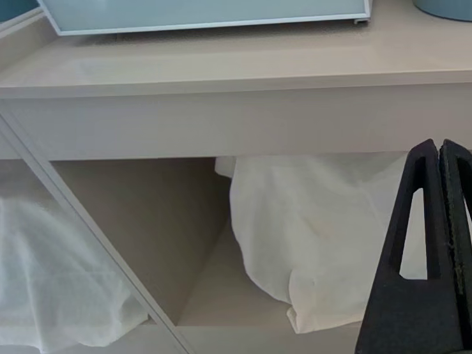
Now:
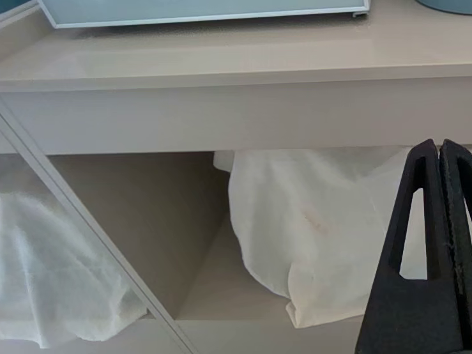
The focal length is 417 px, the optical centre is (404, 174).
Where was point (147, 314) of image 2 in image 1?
[148, 320]
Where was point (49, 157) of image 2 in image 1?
[52, 163]
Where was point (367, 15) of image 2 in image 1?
[368, 22]
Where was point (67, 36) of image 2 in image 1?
[71, 43]
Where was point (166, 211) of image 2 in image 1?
[167, 217]
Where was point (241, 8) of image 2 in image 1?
[243, 15]
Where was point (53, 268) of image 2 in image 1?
[54, 274]
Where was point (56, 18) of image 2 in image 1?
[60, 25]
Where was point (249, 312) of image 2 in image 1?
[250, 318]
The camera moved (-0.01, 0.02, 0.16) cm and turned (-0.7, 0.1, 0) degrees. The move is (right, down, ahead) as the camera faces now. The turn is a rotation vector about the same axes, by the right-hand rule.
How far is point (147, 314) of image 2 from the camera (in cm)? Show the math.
Match in image 1: (148, 320)
Lens distortion: small
With the camera's turn undone = (148, 320) rotated by (0.7, -0.1, 0) degrees = (148, 314)
Parallax in x = 148 - 147 = 1 px, too small to triangulate
Estimated depth ≈ 75.9 cm
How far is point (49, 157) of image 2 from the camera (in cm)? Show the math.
Match in image 1: (52, 163)
Lens distortion: small
With the camera's turn undone = (52, 163) rotated by (0.7, -0.1, 0) degrees = (51, 158)
Parallax in x = 51 - 49 = 2 px, too small to triangulate
Estimated depth ≈ 51.2 cm
